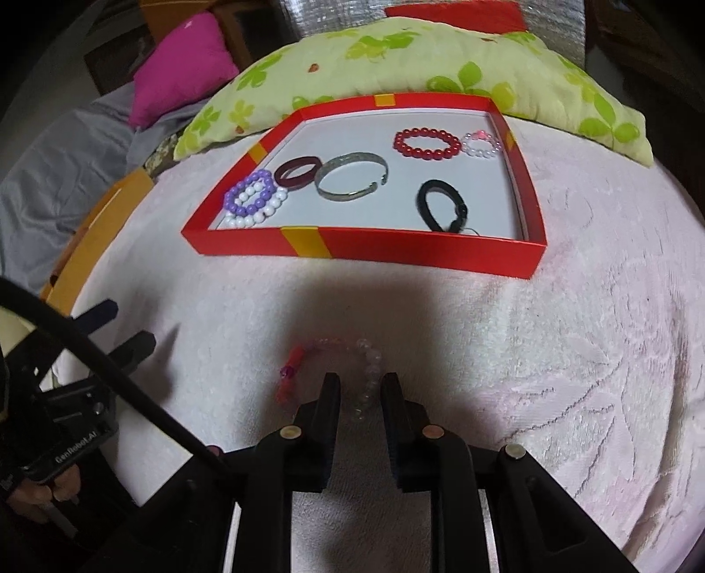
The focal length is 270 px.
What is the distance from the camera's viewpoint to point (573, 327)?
0.383ft

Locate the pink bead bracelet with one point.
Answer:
[368, 375]

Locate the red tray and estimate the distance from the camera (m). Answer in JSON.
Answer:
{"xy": [410, 251], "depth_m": 0.146}

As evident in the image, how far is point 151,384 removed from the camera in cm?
15.9

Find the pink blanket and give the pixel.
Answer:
(595, 353)

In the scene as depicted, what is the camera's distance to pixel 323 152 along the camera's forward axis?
0.823 ft

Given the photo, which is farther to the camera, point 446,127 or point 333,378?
point 446,127

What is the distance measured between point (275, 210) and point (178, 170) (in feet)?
1.387

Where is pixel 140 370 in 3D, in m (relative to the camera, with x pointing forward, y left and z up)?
(0.167, 0.180, -0.050)

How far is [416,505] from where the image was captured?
95mm

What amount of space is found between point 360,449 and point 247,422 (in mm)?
64

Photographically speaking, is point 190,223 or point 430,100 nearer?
point 190,223

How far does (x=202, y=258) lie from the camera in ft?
0.704

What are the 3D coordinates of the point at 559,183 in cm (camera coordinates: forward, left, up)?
(17.6, -18.5, 11.6)

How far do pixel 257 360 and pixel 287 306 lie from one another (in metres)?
0.038

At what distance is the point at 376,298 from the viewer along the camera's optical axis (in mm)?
152

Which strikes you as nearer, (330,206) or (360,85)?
(330,206)

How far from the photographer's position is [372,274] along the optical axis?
160mm

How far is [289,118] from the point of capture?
0.975 feet

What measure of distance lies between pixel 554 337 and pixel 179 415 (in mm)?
232
